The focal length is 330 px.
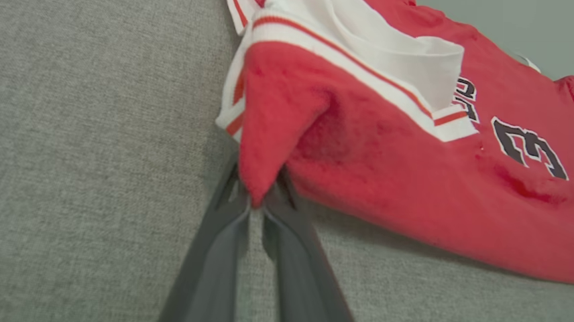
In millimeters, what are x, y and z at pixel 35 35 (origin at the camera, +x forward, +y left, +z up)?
(121, 105, 53)

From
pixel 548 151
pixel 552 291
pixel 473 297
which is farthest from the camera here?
pixel 548 151

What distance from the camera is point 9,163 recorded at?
0.318 feet

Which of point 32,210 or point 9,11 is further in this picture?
point 9,11

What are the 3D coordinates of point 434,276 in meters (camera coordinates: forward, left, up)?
(0.163, -0.069, -0.054)

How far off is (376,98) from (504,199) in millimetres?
127

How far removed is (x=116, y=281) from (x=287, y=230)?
6.3 centimetres

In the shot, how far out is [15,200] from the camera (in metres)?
0.09

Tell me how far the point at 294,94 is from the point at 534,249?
0.592ft

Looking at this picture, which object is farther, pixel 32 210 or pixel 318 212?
pixel 318 212

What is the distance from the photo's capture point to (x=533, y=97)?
33.3 centimetres

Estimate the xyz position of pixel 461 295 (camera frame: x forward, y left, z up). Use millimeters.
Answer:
(167, -82, -64)

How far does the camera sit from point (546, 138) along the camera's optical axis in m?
0.29

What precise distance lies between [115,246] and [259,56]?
7.7 cm

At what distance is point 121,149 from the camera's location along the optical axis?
117 mm

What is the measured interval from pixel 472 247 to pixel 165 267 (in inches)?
5.79

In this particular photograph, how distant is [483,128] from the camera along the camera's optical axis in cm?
24.2

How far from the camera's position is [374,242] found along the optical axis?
15.5 cm

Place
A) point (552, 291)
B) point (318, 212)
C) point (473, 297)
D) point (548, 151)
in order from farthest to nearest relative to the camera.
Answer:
point (548, 151)
point (552, 291)
point (473, 297)
point (318, 212)

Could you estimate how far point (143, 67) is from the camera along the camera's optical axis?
0.451 feet

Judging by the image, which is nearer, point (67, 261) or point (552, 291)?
point (67, 261)

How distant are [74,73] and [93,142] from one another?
0.109 ft

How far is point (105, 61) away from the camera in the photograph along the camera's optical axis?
130 millimetres
